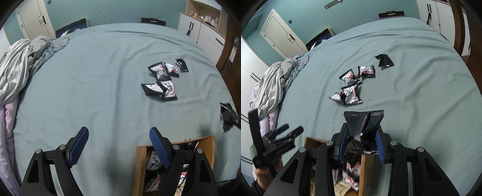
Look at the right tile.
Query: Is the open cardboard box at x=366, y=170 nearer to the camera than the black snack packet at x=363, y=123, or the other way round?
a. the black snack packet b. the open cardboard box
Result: a.
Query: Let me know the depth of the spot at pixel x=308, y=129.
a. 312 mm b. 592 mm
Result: a.
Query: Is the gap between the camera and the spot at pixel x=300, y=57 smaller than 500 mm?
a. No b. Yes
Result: a.
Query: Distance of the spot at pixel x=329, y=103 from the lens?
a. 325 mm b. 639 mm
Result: a.
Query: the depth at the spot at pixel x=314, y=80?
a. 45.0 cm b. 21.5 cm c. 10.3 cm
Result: a.
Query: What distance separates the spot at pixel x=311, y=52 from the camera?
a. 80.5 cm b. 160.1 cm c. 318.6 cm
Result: a.
